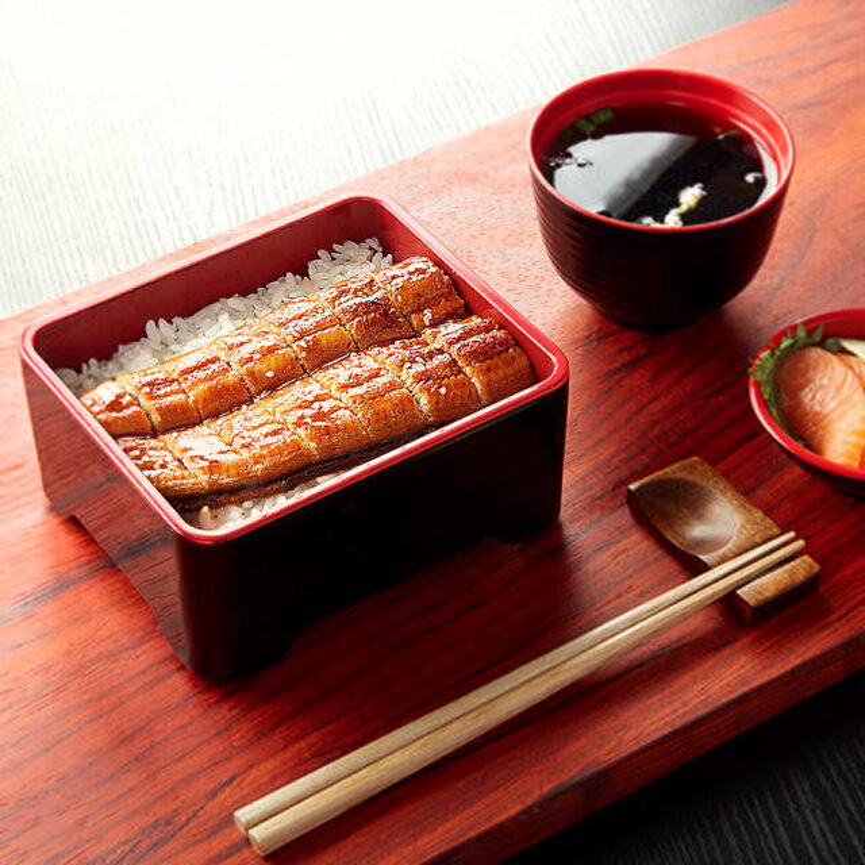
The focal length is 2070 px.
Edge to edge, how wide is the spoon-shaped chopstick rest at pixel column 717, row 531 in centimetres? 3.0
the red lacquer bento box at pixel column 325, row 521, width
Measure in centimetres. 13.6
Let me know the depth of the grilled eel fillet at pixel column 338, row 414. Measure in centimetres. 65.4
